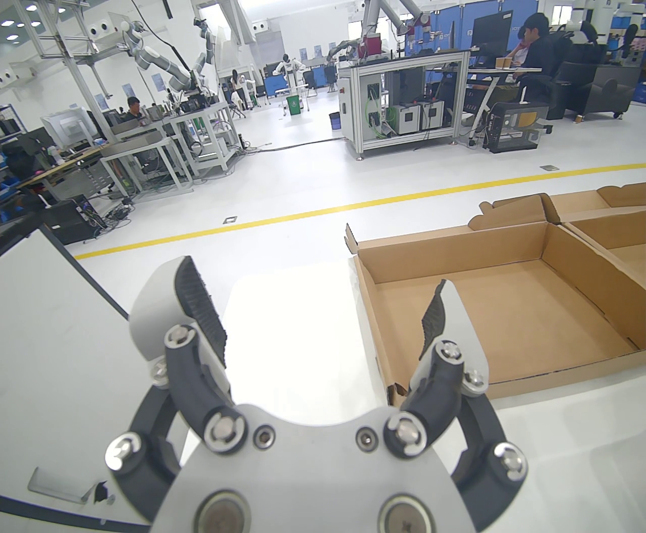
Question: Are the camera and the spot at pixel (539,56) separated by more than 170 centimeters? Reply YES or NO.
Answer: YES

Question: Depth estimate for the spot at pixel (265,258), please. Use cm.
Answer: 174.2 centimeters

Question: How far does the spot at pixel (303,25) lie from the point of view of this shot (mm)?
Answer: 4684 millimeters

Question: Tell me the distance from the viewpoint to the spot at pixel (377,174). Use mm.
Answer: 2483 millimeters

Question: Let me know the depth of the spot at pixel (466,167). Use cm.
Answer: 228.0 centimeters

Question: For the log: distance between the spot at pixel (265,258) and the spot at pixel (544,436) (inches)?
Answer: 65.1 inches

